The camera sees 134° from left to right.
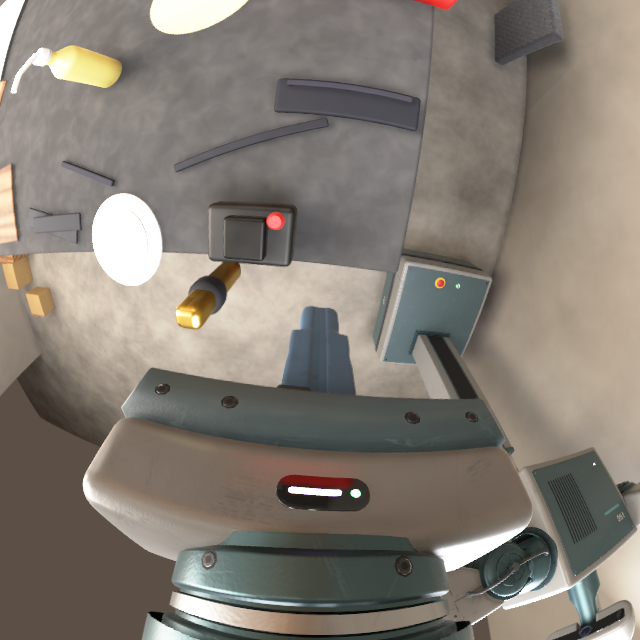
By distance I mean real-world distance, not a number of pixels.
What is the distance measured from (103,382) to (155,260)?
2.153m

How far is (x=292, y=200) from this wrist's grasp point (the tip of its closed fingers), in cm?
30.7

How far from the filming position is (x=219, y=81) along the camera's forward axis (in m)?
0.297

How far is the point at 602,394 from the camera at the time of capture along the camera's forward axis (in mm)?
532

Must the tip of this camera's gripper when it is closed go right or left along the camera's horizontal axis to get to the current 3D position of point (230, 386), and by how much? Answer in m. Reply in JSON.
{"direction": "left", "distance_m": 0.025}

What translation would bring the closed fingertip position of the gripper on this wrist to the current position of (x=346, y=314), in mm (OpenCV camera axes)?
(140, -30, 1276)

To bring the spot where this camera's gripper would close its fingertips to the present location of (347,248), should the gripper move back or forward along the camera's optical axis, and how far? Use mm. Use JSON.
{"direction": "forward", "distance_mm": 276}

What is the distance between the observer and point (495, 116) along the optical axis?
88.3 centimetres

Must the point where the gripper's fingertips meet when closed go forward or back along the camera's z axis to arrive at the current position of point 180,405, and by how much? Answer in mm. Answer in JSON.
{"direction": "back", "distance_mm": 100}

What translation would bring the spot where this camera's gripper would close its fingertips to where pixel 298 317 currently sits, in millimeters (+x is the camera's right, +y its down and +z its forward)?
(-113, -14, 1289)

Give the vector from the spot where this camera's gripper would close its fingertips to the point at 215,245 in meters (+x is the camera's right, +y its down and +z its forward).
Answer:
(-0.152, -0.110, 0.207)

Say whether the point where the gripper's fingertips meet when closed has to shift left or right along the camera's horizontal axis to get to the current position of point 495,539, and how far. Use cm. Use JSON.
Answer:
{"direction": "right", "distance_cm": 4.1}

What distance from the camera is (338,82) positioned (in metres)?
0.298

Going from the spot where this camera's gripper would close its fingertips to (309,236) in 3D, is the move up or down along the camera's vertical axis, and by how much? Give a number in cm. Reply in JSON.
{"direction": "up", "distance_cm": 13.7}

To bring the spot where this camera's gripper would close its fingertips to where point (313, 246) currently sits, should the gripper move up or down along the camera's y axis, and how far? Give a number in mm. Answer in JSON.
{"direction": "up", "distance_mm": 122}

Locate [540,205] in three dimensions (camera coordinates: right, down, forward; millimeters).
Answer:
(996, -517, 880)

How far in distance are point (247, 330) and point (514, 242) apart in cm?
150.5

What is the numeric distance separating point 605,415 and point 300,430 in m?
1.064

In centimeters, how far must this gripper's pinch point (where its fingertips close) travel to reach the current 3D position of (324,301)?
124.5

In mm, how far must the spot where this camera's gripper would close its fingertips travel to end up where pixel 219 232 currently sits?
275
